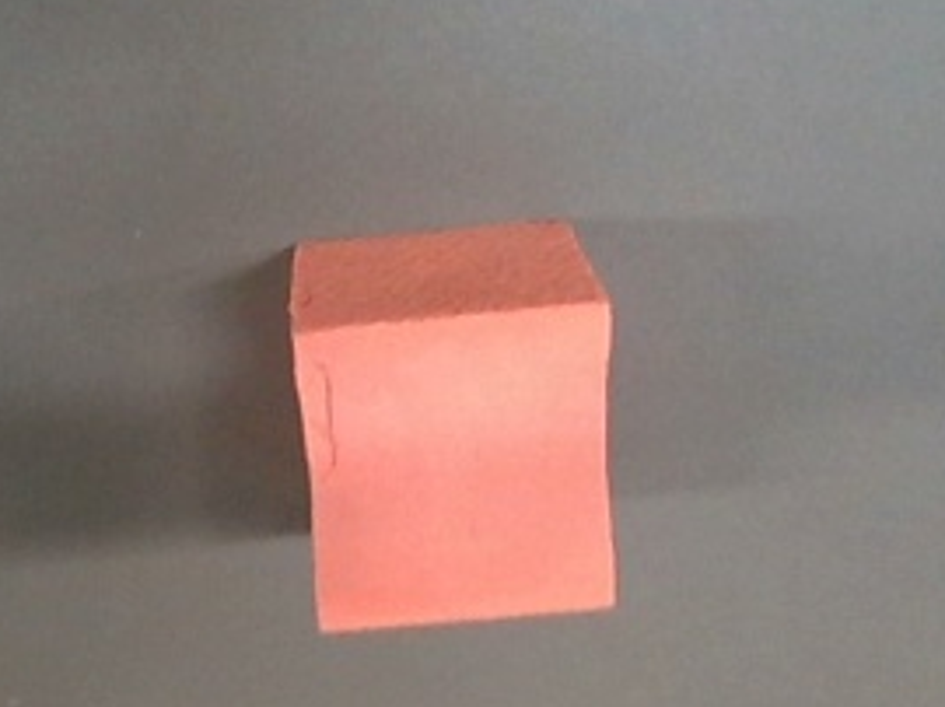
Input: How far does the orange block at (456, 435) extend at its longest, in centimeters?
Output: 8.4 centimeters
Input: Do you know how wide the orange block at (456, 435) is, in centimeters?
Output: 5.8 centimeters
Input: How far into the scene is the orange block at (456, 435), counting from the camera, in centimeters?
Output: 25.9 centimeters
